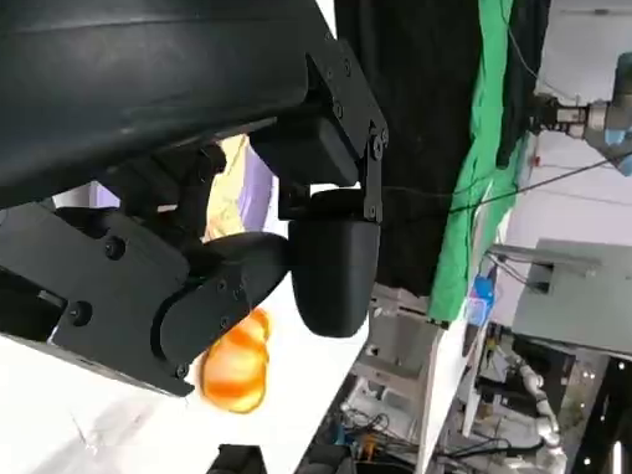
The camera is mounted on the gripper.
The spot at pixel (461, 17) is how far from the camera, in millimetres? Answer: It's about 850mm away.
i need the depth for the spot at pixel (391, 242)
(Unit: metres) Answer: 1.122m, roughly.
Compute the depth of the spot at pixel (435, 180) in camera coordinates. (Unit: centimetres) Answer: Approximately 101.0cm.
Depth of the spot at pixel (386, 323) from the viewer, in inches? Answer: It's 114.4in away.
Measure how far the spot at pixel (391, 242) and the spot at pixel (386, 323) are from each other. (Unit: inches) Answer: My estimate is 73.6in.
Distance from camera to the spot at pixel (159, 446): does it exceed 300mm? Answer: Yep
